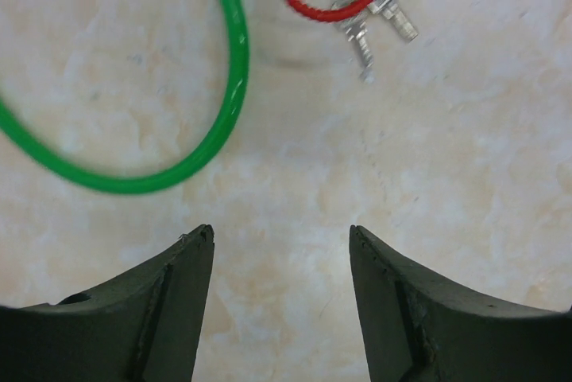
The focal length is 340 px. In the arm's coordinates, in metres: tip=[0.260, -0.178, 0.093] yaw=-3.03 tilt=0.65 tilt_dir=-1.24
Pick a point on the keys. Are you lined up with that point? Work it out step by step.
Keys: pixel (361, 48)
Going straight down, the gripper lands at: (301, 192)
Error right in the picture ~ 0.035 m
Error up in the picture ~ 0.089 m
Picture right, in the arm's axes = (cos(yaw), sin(yaw)) = (cos(-3.03), sin(-3.03)) = (-0.994, -0.111)
Picture up, in the arm's axes = (-sin(yaw), cos(yaw)) = (0.111, -0.994)
Move = error right * picture right + error up * picture up = 0.035 * (-0.994, -0.111) + 0.089 * (0.111, -0.994) = (-0.025, -0.092) m
Target = tip + move = (0.260, -0.178) + (-0.025, -0.092) = (0.235, -0.270) m
Distance to move = sqrt((-0.025)**2 + (-0.092)**2) = 0.095 m
Lined up (within 0.02 m)? 0.095 >= 0.02, so no
